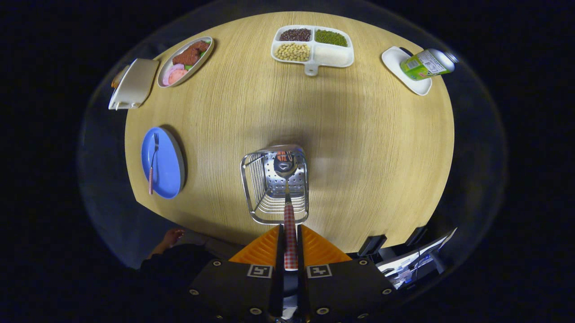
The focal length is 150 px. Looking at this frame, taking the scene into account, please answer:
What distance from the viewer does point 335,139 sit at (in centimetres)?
23.6

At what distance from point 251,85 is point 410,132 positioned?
0.323 m

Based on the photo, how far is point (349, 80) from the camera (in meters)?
0.203

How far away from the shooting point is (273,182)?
0.255m

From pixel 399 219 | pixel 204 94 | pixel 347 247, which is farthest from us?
pixel 347 247

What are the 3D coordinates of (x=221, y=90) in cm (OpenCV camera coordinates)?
(-13.8, -17.5, 23.0)

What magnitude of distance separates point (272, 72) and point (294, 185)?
240mm

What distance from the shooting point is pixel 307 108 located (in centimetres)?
22.7

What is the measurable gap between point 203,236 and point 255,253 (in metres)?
0.387

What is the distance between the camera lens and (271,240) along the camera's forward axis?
4.31 inches

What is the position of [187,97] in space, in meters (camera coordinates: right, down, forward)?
(-0.240, -0.185, 0.238)

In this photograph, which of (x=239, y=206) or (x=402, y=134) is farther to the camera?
(x=239, y=206)

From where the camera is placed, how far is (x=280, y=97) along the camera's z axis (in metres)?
0.226

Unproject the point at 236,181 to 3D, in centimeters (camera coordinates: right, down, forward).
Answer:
(-10.6, 3.1, 27.5)

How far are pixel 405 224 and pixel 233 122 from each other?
49.0 centimetres

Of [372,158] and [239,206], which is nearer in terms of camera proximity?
[372,158]

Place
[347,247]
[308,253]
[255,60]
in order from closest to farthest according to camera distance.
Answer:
[308,253] < [255,60] < [347,247]

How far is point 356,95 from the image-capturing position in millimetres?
210

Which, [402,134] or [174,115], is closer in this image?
[402,134]

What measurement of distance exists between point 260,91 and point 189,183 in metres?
0.283

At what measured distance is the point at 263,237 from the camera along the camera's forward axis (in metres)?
0.113

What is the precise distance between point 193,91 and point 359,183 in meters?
0.418

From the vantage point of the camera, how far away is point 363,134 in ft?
0.747
